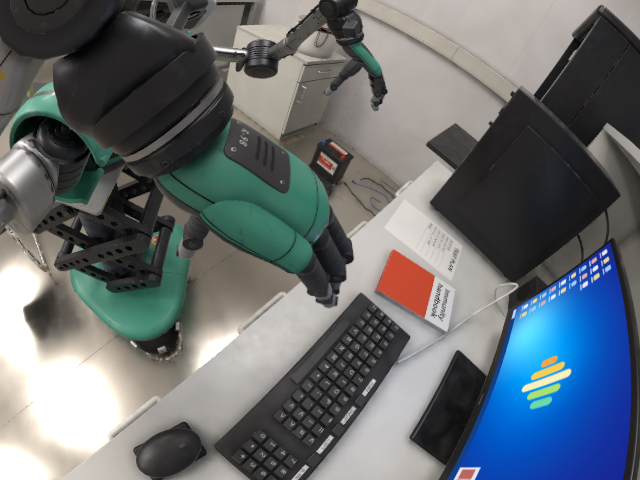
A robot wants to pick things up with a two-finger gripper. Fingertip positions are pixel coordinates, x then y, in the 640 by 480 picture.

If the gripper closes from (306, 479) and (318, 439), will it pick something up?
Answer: No

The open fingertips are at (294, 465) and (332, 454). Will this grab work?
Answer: No

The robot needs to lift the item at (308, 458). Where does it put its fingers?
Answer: [[303, 467], [322, 451]]

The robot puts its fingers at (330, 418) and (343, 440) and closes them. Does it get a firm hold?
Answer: No

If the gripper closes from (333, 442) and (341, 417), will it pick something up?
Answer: Yes

